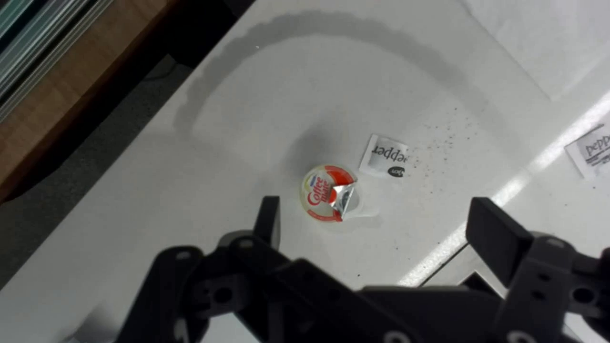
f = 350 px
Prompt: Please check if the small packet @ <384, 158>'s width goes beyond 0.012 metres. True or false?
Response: True.

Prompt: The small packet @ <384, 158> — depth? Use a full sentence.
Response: Relative to the camera, the small packet @ <384, 158> sits at a depth of 0.225 metres.

